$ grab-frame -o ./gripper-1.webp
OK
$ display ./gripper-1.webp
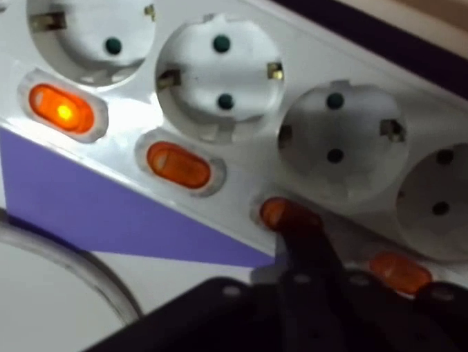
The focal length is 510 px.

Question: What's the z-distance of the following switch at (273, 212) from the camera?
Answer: about 16.7 cm

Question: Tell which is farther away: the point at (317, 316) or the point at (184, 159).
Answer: the point at (184, 159)

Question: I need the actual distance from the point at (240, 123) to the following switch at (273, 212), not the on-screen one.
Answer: about 3.2 cm

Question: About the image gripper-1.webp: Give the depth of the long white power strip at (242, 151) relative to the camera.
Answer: about 16.1 cm

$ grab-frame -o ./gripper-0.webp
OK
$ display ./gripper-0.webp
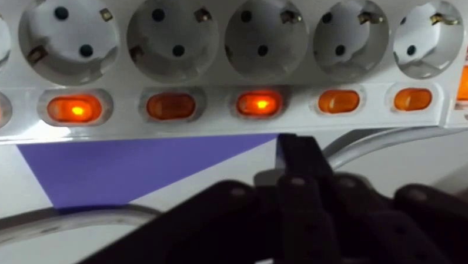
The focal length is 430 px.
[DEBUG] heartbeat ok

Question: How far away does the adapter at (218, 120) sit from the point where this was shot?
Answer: about 20.4 cm

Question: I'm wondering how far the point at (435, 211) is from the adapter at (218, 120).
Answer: about 11.0 cm

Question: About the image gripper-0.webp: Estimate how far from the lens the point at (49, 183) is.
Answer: about 23.1 cm

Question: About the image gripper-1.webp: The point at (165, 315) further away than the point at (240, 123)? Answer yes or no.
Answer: no

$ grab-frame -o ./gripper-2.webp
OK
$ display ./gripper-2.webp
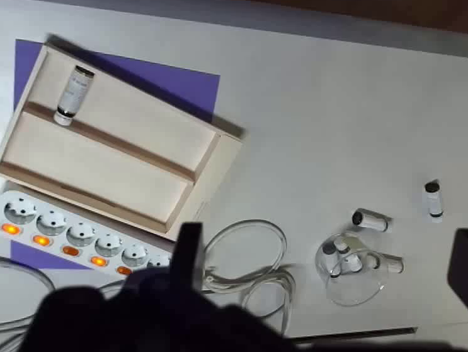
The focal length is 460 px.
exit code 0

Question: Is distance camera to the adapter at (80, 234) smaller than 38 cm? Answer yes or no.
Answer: no

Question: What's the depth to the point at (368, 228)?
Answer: about 83.0 cm

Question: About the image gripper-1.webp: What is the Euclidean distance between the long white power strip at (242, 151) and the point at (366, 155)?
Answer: about 4.3 cm

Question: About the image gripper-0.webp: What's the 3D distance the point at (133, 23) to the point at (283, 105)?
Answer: about 7.9 cm

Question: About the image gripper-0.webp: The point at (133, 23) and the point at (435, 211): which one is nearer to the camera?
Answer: the point at (435, 211)

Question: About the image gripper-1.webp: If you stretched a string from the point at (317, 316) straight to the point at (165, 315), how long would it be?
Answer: about 3.2 cm

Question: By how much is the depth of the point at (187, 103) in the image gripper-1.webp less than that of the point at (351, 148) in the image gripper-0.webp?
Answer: 9.1 cm

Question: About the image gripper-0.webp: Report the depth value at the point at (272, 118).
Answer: about 21.0 cm

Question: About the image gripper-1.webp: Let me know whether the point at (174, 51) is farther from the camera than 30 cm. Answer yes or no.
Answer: no

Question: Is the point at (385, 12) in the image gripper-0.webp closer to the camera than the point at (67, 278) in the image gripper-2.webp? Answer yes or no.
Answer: yes

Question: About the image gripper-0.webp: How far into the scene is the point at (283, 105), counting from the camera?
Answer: about 20.9 cm

